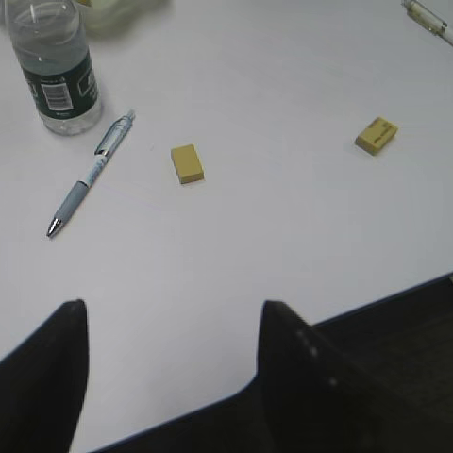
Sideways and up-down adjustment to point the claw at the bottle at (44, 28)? 4 inches left; 3 inches up
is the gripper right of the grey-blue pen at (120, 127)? yes
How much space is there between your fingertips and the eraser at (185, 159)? roughly 12 inches
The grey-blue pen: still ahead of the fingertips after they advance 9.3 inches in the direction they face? yes
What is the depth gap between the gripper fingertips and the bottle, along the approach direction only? roughly 11 inches
